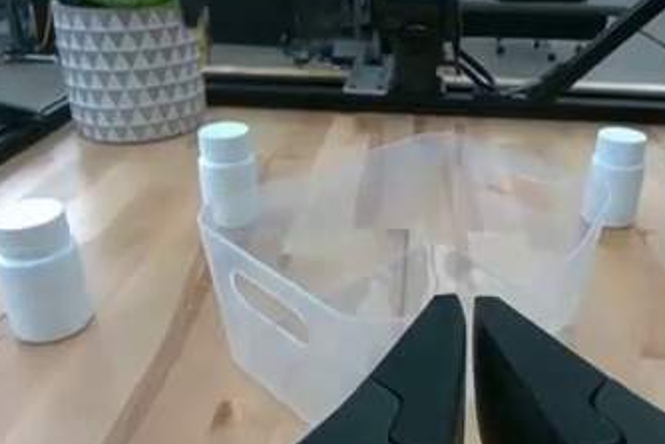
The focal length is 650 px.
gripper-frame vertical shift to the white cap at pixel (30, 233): Down by 2.7 inches.
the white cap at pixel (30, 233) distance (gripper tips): 11.8 inches.
